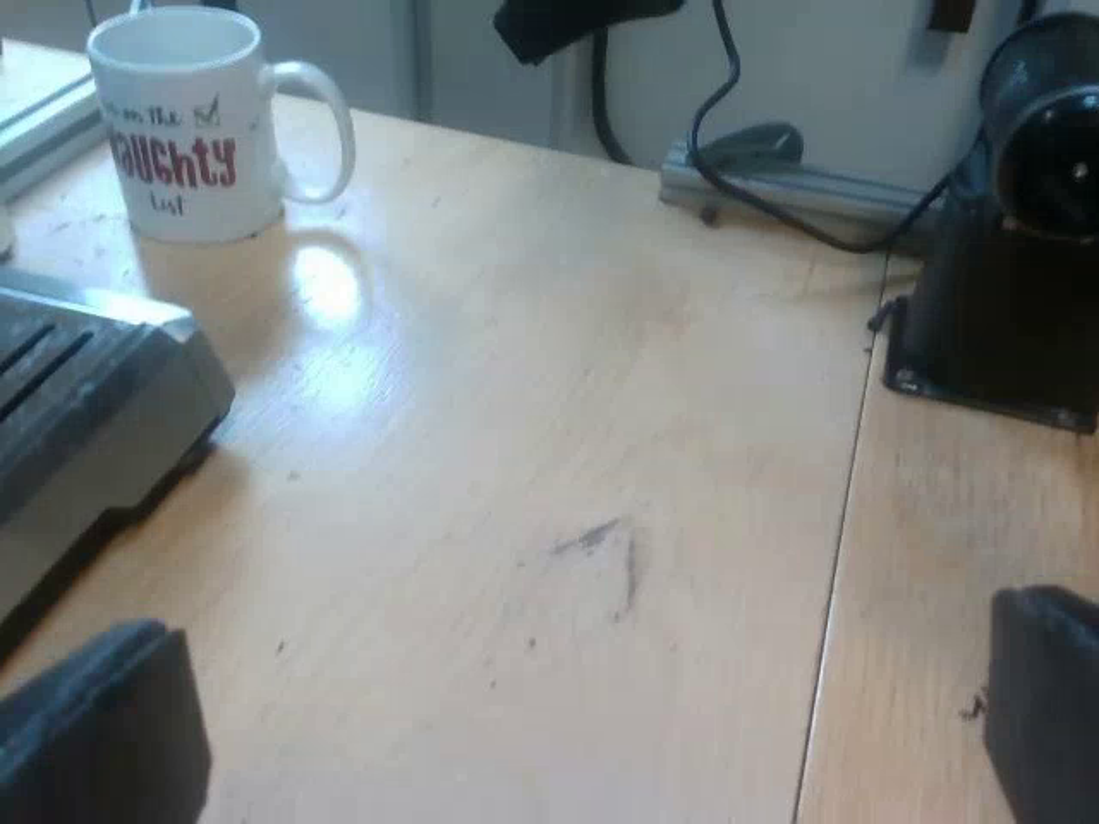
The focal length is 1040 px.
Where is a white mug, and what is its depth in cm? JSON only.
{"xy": [186, 124], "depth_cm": 50.2}
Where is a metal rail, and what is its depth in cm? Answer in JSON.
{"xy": [807, 186], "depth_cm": 58.8}
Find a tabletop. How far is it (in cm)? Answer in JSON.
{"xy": [842, 515], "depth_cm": 41.2}
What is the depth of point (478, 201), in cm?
59.1
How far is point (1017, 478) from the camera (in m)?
0.436
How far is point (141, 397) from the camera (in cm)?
37.7
